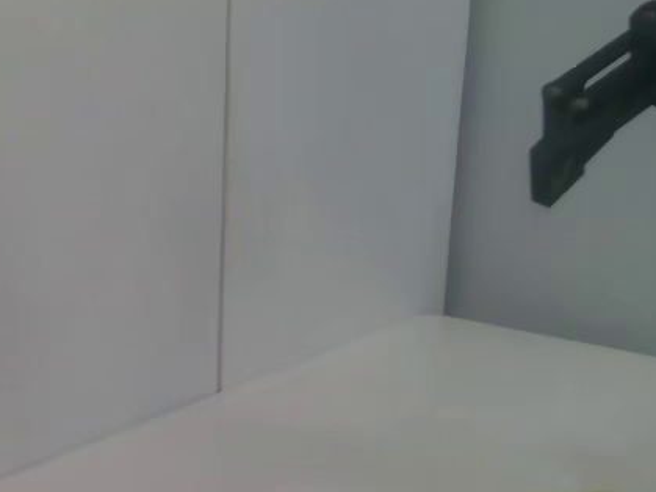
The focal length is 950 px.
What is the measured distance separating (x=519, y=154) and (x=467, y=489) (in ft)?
1.47

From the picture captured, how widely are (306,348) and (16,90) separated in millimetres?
347

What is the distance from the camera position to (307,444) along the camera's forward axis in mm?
589

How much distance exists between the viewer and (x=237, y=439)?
1.936 ft

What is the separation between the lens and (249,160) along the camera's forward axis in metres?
0.66

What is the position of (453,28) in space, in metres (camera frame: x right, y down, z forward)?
(0.111, -0.194, 0.879)

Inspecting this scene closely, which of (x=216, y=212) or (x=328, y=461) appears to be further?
(x=216, y=212)

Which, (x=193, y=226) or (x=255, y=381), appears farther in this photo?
(x=255, y=381)

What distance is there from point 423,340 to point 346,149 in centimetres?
18.9

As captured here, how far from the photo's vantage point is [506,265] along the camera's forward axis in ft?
3.06

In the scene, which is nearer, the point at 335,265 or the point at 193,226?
the point at 193,226

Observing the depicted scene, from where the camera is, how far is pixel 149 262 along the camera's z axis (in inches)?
23.10

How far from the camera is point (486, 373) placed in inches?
29.63

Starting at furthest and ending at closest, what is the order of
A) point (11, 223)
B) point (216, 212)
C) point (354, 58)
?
1. point (354, 58)
2. point (216, 212)
3. point (11, 223)

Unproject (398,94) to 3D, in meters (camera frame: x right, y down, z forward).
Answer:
(0.058, -0.126, 0.814)

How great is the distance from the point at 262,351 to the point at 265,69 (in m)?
0.20

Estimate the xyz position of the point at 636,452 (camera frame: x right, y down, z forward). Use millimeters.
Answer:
(192, 129, 609)

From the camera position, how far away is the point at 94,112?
1.738 ft

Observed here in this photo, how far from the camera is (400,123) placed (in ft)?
2.71

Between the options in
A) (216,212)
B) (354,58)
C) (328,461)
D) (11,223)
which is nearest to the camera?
(11,223)

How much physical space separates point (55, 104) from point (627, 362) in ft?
1.72

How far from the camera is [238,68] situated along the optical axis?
24.86 inches

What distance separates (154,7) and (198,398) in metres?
0.26
